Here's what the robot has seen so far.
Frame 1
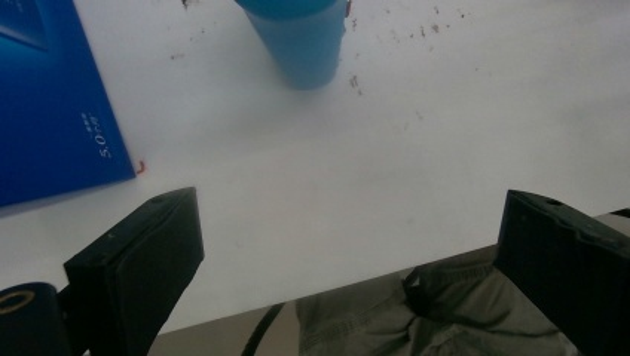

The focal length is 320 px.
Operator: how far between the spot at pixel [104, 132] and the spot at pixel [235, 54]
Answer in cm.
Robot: 11.5 centimeters
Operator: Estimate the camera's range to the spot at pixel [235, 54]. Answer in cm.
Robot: 25.4 centimeters
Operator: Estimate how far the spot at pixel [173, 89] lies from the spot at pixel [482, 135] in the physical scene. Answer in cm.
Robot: 25.3 centimeters
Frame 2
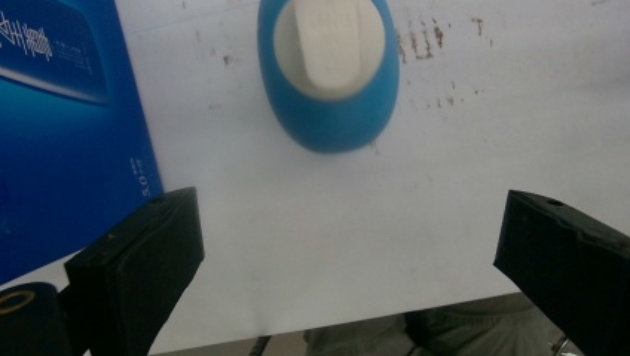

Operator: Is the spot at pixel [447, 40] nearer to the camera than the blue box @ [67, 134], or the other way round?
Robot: The blue box @ [67, 134]
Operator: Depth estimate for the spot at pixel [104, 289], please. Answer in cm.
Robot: 5.9 centimeters
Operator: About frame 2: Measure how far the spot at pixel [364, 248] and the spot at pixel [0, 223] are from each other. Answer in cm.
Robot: 24.6 centimeters
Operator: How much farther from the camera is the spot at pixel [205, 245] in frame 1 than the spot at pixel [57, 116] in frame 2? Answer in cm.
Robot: 8.2 centimeters
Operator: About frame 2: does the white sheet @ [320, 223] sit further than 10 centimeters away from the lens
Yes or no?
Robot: Yes
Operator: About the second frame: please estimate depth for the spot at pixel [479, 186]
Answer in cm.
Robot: 28.5 centimeters
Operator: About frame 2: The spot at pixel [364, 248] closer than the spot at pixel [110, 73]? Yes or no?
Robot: No
